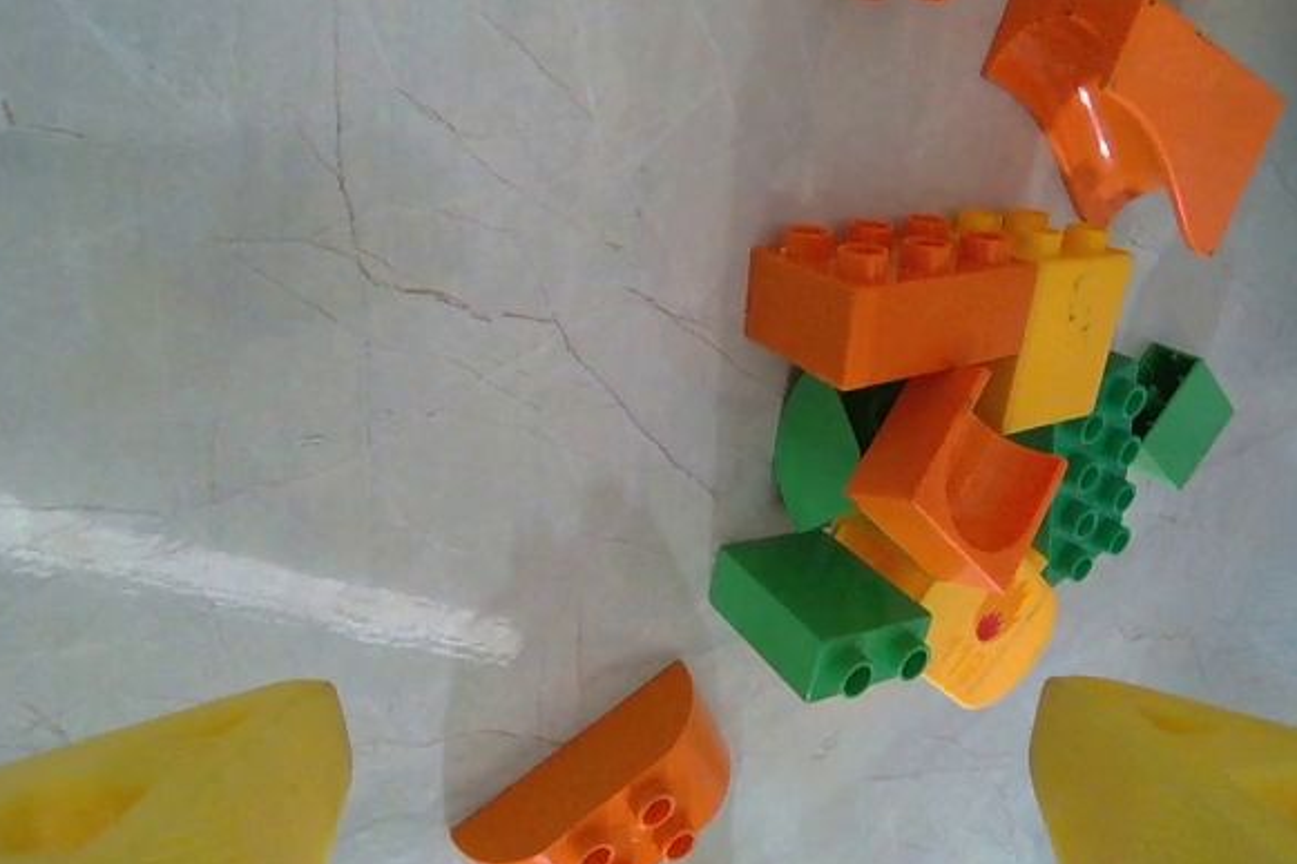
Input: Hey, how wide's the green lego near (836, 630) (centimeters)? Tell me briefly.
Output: The real width of the green lego near (836, 630) is roughly 4.5 centimeters.
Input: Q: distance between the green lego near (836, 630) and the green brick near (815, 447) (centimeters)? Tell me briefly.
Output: Straight-line distance, the green lego near (836, 630) to the green brick near (815, 447): 3.8 centimeters.
